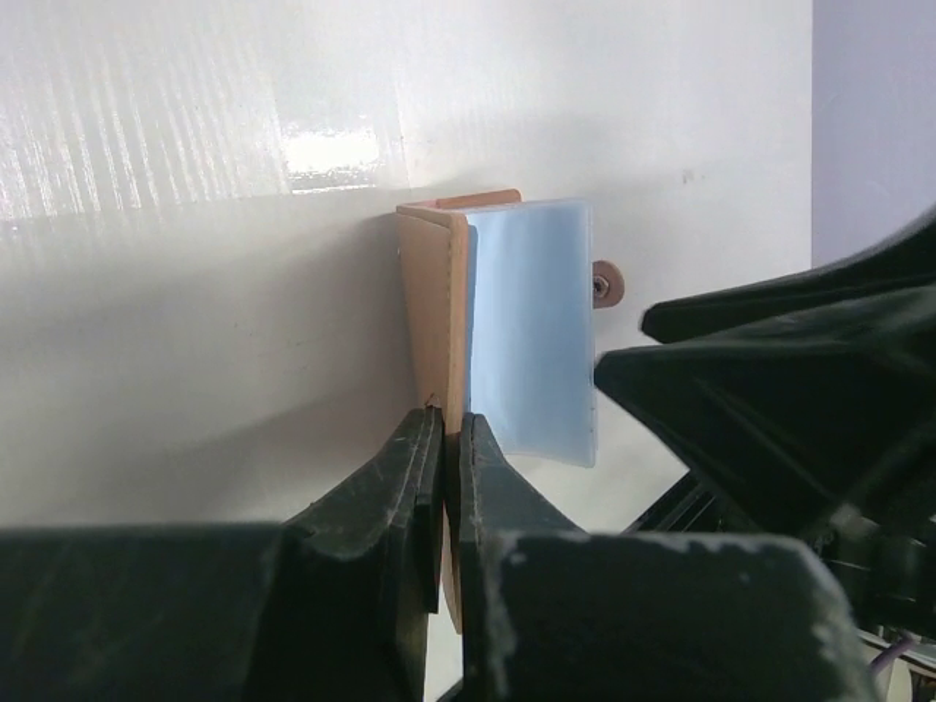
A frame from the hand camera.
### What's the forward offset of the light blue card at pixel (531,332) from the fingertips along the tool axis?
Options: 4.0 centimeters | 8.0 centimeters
4.0 centimeters

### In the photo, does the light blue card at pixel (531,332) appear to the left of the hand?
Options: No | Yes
No

